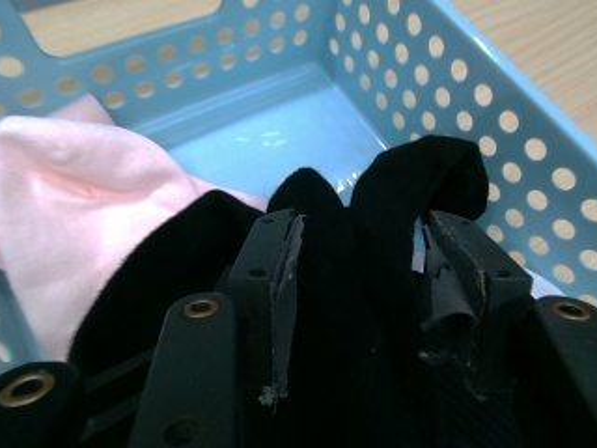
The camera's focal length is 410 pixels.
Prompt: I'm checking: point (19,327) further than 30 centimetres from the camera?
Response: nope

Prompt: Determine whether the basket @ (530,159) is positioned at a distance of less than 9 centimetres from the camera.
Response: nope

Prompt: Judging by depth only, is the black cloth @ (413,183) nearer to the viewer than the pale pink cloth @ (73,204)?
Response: yep

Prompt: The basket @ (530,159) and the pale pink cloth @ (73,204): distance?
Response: The Euclidean distance from the basket @ (530,159) to the pale pink cloth @ (73,204) measures 18.8 centimetres.

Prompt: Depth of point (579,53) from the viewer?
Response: The depth of point (579,53) is 28.9 centimetres.

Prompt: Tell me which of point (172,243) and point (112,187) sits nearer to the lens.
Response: Of point (112,187) and point (172,243), the one nearer the lens is point (172,243).

